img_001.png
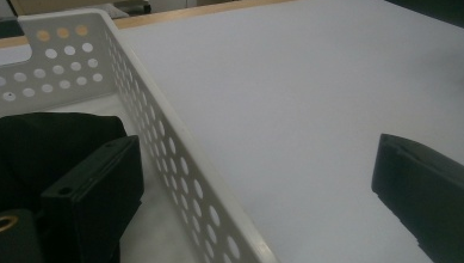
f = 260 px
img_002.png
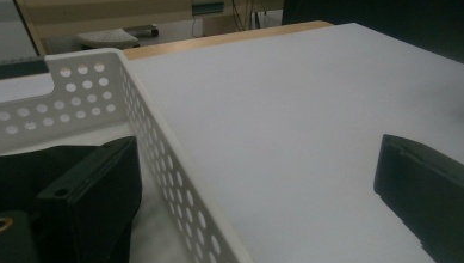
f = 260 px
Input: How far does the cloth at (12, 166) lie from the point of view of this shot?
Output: about 134 millimetres
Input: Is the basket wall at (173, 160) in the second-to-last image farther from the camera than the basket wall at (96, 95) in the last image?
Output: nope
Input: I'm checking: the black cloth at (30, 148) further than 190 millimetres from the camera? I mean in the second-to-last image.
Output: nope
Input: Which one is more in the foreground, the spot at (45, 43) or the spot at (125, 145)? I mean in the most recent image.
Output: the spot at (125, 145)
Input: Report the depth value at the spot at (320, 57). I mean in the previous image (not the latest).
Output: about 365 millimetres
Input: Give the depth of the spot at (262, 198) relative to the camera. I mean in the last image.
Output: about 231 millimetres
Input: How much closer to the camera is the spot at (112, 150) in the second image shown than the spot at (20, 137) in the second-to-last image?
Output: 38 millimetres
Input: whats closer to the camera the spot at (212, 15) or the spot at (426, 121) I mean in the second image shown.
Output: the spot at (426, 121)
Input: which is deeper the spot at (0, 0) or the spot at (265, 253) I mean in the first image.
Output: the spot at (0, 0)
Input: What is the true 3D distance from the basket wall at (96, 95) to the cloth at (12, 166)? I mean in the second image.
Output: about 143 millimetres
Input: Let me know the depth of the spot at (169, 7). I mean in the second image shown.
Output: about 1409 millimetres
